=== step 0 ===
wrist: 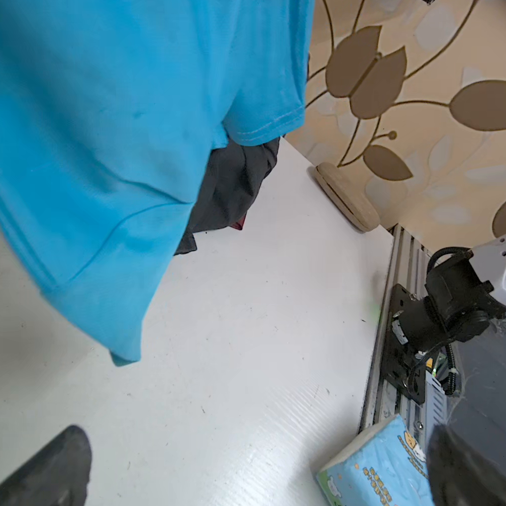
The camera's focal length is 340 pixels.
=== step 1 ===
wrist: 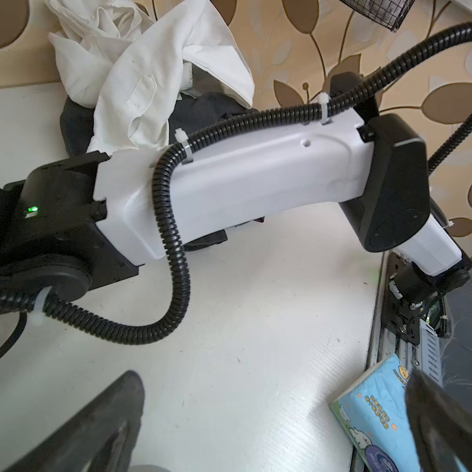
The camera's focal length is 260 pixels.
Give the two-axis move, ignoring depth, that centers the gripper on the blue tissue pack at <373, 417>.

10.4 cm to the right, then 19.5 cm down

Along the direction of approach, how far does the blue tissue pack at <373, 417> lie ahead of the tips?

10.3 cm

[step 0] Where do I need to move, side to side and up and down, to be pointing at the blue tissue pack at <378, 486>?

10.2 cm to the right, then 20.4 cm down

